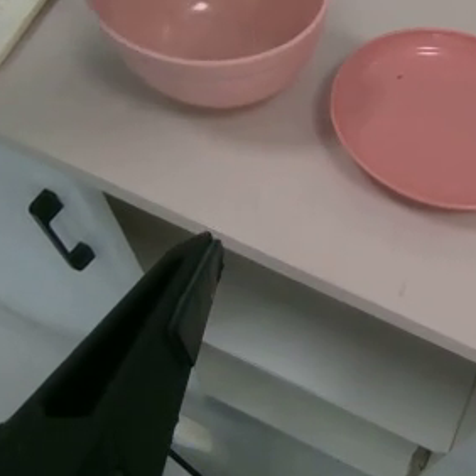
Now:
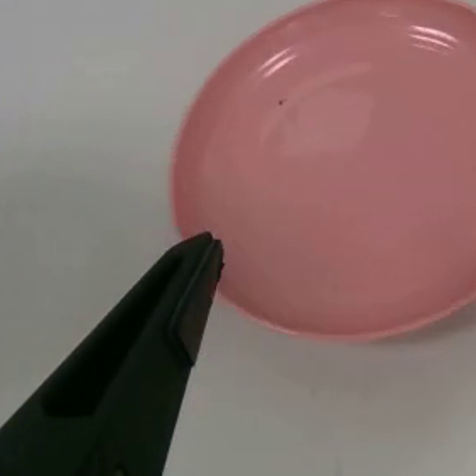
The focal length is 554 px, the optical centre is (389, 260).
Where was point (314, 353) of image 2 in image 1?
[407, 210]
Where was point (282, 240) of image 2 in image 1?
[395, 146]
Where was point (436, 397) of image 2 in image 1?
out of view
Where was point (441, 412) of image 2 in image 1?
out of view
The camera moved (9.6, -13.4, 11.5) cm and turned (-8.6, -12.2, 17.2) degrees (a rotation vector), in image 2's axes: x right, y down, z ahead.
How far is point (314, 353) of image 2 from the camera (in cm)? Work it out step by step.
In image 1: (407, 210)
Lens distortion: small
Corrected for the turn = (407, 210) rotated by (8.6, 12.2, -17.2) degrees = (499, 101)
Disparity in y = 101 - 353 = -252 px
Pixels from centre = 101 - 260 = -159 px
Depth = (focal length * move down - pixels from centre * move ahead) / disparity = (554 * (-13.4) - (-159) * 11.5) / (-252) = (-7423.6 - (-1828.5)) / (-252) = -5595.1 / (-252) = 22.2 cm
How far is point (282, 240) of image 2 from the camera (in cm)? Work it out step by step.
In image 1: (395, 146)
Lens distortion: small
Corrected for the turn = (395, 146) rotated by (8.6, 12.2, -17.2) degrees = (467, 39)
Disparity in y = 39 - 240 = -201 px
Pixels from centre = 39 - 260 = -221 px
Depth = (focal length * move down - pixels from centre * move ahead) / disparity = (554 * (-13.4) - (-221) * 11.5) / (-201) = (-7423.6 - (-2541.5)) / (-201) = -4882.1 / (-201) = 24.3 cm
